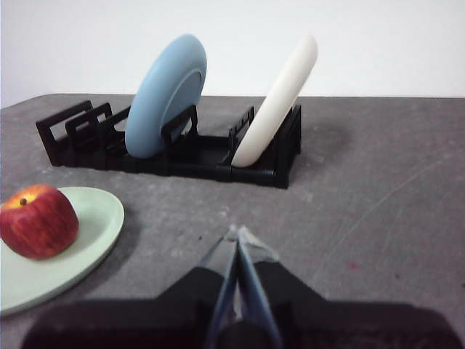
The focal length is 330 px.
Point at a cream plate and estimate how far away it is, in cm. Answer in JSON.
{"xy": [280, 98], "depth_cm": 35.3}
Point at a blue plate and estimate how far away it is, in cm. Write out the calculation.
Location: (168, 95)
Endpoints: (136, 157), (197, 39)
Size in the image = √((197 - 136)² + (157 - 39)²) = 133 px
Actual size ≈ 18.2 cm
Distance = focal length × actual size / size in the image = 330 × 18.2 / 133 = 45.2 cm
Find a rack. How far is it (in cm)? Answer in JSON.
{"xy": [197, 155], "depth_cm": 53.0}
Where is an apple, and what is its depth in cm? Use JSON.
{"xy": [38, 222], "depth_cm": 31.5}
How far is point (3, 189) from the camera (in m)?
0.499
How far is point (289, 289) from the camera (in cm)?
8.5
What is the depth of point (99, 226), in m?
0.391
